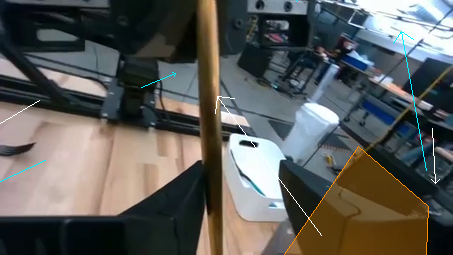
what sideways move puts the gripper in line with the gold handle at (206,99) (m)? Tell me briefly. Approximately 0.018 meters to the left.
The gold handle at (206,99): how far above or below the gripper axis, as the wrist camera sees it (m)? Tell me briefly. Estimate: 0.036 meters up.
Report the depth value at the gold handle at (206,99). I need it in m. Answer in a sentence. The gold handle at (206,99) sits about 0.084 meters away.
